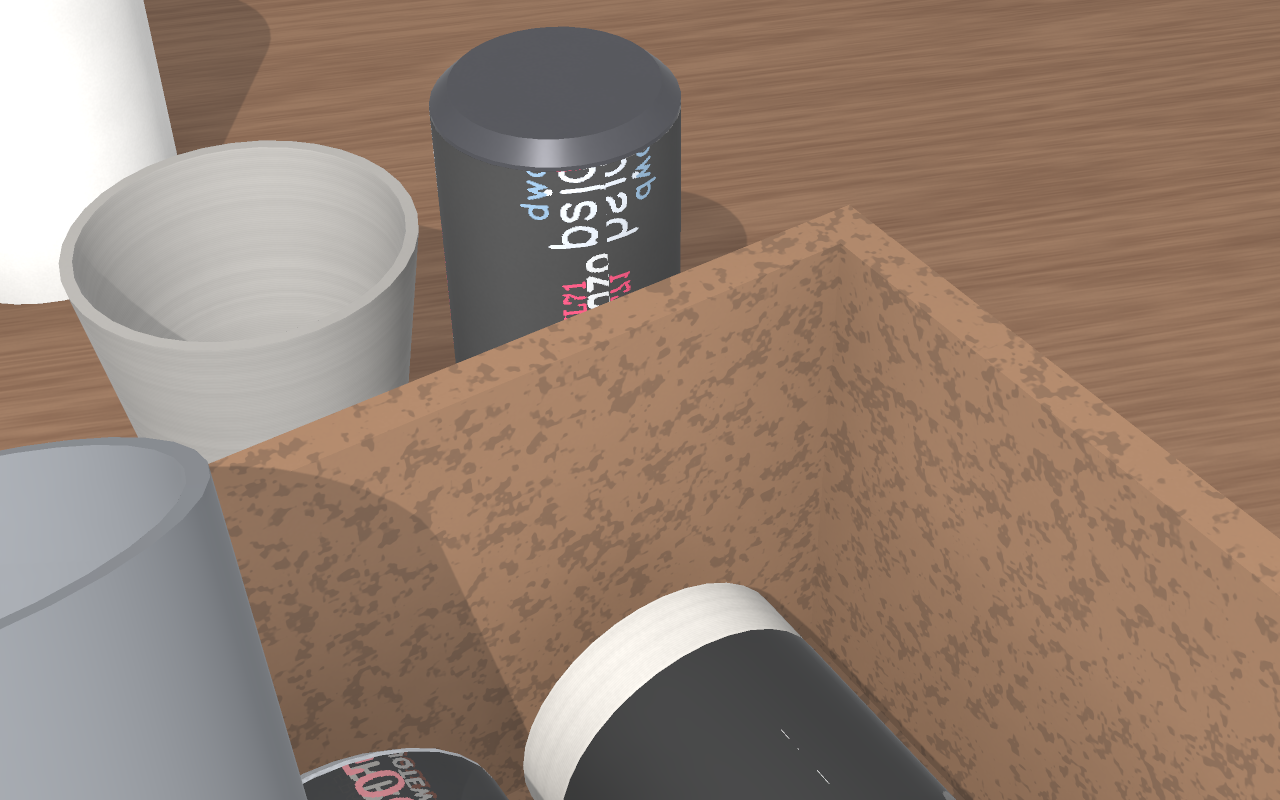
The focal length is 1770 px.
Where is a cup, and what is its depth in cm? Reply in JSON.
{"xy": [244, 280], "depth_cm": 46.2}
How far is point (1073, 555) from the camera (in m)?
0.322
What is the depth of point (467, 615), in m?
0.351
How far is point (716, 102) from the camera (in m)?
0.615
